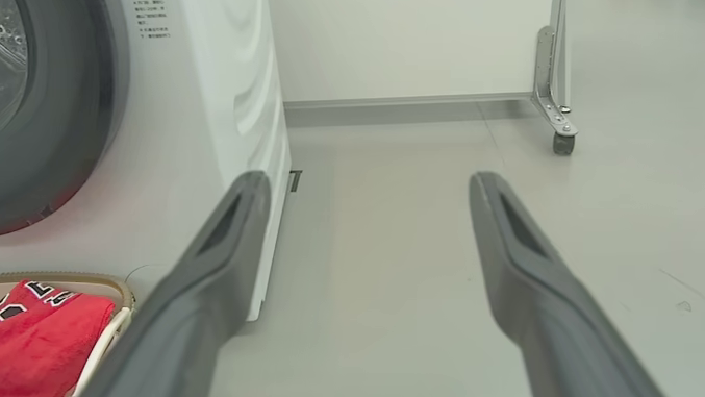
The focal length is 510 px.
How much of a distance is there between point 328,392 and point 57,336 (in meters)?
0.297

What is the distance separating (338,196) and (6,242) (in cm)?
53.4

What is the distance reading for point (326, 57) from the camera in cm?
113.8

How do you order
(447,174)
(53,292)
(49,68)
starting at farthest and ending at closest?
(447,174)
(53,292)
(49,68)

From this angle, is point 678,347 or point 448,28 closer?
point 678,347

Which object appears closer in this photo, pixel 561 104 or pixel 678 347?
pixel 678 347

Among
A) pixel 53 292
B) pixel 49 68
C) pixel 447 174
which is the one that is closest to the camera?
pixel 49 68

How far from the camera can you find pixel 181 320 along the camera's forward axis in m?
0.077

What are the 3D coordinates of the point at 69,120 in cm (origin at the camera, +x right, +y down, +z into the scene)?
(-27.7, -7.6, 49.4)

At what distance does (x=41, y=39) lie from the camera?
0.470 metres

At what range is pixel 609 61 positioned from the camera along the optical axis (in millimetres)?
1404

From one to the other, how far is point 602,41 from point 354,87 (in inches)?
35.78

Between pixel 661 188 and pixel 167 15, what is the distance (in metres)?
0.801

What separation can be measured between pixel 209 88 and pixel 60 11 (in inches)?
5.84

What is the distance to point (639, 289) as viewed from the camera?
67.3cm

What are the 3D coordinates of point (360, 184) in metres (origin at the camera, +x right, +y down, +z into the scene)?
(0.014, -0.027, 0.997)

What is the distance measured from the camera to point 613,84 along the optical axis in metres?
1.267

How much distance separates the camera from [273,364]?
25.65 inches

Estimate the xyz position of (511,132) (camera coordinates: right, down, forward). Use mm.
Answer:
(343, -143, 1111)

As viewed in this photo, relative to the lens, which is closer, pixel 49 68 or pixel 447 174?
pixel 49 68

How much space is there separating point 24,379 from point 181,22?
1.246 feet

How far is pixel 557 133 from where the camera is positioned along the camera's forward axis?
977 millimetres

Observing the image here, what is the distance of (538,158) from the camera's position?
995 millimetres
